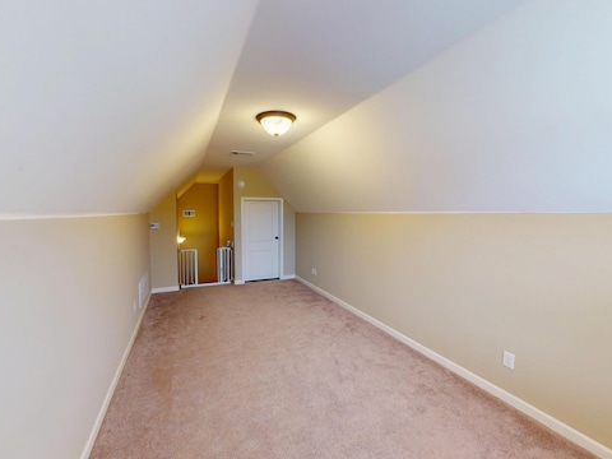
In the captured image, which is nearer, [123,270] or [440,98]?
[440,98]

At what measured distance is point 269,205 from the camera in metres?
6.12

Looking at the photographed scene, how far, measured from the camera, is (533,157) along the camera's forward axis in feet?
6.06

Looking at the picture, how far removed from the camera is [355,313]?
14.0 ft

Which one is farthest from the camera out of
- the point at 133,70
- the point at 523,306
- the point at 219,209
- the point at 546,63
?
the point at 219,209

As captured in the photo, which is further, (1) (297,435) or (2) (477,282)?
(2) (477,282)

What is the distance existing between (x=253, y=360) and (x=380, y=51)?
8.86ft

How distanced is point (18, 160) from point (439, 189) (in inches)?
104

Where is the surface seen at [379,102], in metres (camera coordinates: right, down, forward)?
(0.52, -0.92, 2.24)

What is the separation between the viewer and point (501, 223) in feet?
7.93

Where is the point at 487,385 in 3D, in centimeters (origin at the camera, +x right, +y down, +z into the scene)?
(143, 124, 251)

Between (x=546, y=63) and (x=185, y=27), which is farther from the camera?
(x=546, y=63)

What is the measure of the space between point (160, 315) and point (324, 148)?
3089mm

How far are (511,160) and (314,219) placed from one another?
370 centimetres

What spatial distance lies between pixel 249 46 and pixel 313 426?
237cm

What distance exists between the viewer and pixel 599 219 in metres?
1.90

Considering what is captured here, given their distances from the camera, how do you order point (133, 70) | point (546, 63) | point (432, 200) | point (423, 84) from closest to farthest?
point (133, 70)
point (546, 63)
point (423, 84)
point (432, 200)

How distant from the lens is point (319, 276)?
5313 mm

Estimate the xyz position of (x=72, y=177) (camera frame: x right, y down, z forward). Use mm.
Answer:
(-967, -213, 1208)

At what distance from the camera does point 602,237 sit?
190 cm

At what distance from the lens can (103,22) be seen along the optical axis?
29.1 inches

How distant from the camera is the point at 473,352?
2.64m

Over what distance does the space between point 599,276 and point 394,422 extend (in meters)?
1.55
